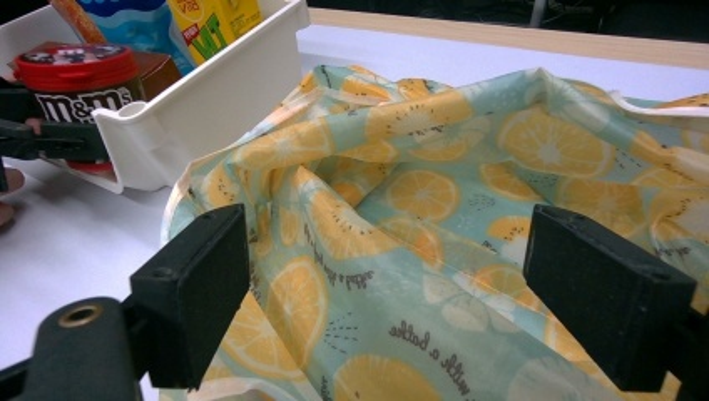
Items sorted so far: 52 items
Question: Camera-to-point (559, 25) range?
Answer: about 1602 millimetres

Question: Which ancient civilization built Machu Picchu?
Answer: The Inca

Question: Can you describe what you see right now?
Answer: My gripper's dark jaws are on either side of a crumpled, citrus-patterned cloth-like item on a pale table, with a bin of packaged goods behind it.

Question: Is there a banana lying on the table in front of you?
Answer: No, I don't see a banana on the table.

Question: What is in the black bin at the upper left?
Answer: The bin is white; it holds snack packages.

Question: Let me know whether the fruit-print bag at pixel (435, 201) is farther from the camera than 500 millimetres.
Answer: no

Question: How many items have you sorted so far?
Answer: 52 items

